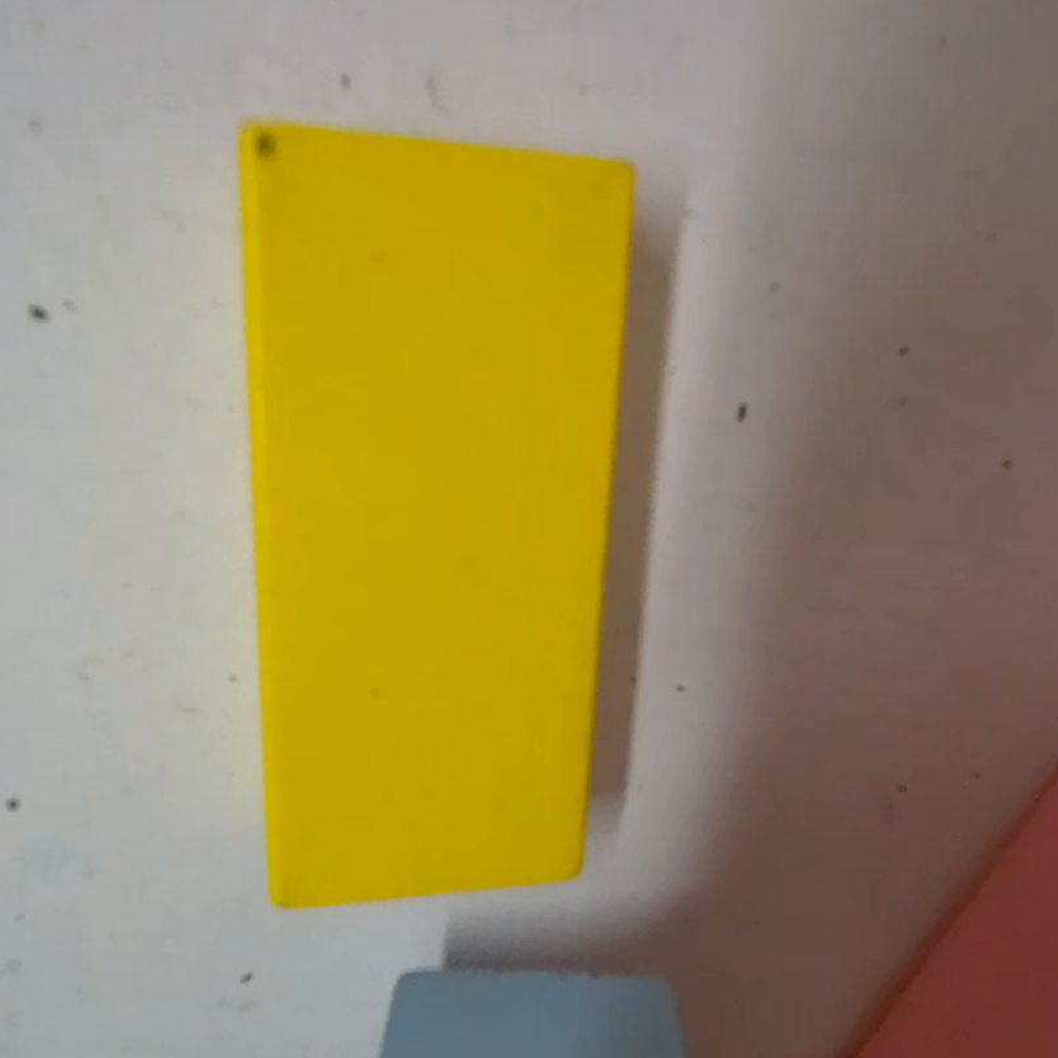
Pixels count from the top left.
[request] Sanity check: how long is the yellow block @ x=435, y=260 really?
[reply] 62 mm or so.
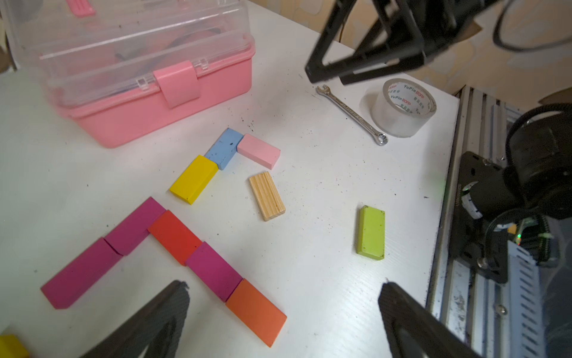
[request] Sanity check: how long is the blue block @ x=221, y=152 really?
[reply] 56 mm or so.
